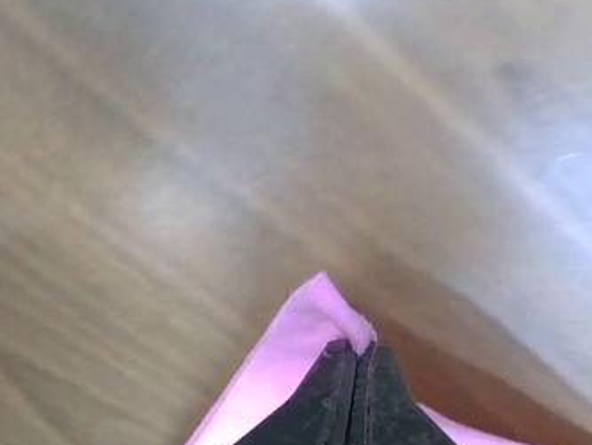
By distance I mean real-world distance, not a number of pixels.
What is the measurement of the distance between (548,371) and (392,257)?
55 mm

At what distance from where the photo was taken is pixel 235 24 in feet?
0.567

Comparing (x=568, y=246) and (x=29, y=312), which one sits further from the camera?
(x=29, y=312)

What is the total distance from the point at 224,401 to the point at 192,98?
0.271 feet

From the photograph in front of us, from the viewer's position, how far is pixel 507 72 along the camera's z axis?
0.167 metres

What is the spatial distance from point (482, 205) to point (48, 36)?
114 millimetres

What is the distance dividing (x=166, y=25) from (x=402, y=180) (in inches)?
2.67

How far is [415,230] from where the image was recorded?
17.9 centimetres

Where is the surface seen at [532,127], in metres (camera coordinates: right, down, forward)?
(0.059, -0.024, 0.169)

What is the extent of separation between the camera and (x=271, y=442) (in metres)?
0.090

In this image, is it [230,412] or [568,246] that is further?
[230,412]

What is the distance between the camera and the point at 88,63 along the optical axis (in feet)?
0.591

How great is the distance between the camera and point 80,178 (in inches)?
7.39

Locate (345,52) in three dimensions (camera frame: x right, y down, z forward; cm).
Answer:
(1.2, -4.1, 17.1)

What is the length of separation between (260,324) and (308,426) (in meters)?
0.096

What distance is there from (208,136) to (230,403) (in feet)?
0.243

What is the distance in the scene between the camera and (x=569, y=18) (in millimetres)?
162

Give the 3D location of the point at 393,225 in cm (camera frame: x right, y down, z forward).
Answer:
(2.5, 0.1, 18.0)

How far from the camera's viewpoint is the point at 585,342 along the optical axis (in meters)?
0.180

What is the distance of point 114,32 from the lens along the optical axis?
177mm
